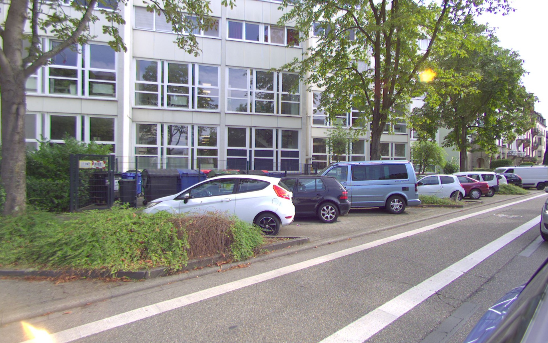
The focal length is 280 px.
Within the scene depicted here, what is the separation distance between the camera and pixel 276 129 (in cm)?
1888

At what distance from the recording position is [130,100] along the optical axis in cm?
1650

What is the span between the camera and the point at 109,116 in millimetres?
15087

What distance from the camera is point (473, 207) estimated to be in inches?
488

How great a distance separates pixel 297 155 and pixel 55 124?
16.2 m

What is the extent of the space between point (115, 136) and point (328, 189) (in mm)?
12141

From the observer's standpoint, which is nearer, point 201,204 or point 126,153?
point 201,204

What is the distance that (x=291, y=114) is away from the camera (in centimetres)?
1914

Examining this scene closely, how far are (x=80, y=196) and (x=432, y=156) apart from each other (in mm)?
31374

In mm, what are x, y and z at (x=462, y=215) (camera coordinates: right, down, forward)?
(6672, 1592, 9837)

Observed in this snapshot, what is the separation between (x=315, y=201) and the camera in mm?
8661

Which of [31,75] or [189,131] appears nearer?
[31,75]

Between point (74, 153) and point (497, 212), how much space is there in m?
15.9

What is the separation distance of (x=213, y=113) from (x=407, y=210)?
12270 millimetres

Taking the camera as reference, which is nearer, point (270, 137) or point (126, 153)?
point (126, 153)

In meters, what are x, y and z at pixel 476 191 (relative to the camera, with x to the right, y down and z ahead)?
(12.09, 1.33, 16.64)

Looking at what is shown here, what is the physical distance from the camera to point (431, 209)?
11228mm

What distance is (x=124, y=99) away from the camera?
1541cm

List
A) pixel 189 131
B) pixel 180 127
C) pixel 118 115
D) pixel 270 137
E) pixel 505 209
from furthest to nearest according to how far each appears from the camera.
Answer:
1. pixel 270 137
2. pixel 180 127
3. pixel 189 131
4. pixel 118 115
5. pixel 505 209

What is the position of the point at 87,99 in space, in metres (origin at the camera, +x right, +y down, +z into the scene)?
(-9.55, -3.47, 14.78)

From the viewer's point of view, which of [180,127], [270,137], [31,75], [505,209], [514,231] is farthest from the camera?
[270,137]

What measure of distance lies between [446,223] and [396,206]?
7.19 feet

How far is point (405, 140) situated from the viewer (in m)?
27.5
